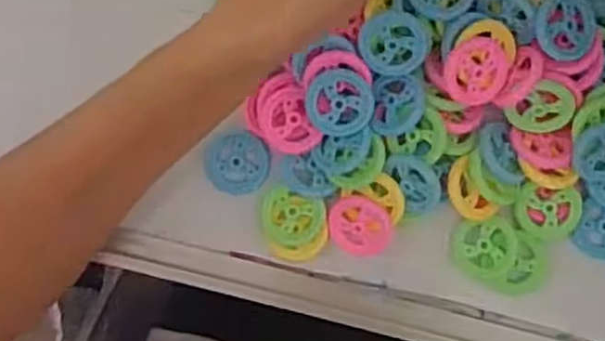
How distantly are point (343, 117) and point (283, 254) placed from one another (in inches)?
2.80

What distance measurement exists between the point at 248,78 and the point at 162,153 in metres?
0.05

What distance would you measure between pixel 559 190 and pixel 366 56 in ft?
0.36

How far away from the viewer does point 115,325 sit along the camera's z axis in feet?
1.96

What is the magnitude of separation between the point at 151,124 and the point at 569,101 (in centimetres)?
17.6

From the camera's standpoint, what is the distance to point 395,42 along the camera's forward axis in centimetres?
31.1

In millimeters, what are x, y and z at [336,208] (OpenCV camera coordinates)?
(16, 17, 341)

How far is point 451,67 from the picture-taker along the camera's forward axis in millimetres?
307

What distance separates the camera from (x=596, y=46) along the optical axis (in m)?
0.31

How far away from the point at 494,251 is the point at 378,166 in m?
0.07

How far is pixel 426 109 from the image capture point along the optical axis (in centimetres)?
31.8

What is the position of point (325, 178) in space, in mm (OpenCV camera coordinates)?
(11, 3, 336)

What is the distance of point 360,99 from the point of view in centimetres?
31.7

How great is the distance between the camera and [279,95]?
13.09 inches

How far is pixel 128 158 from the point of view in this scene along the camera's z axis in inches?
11.24

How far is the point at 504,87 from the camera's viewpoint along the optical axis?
0.31 metres

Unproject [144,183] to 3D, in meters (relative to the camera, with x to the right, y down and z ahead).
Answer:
(-0.064, 0.005, 0.304)
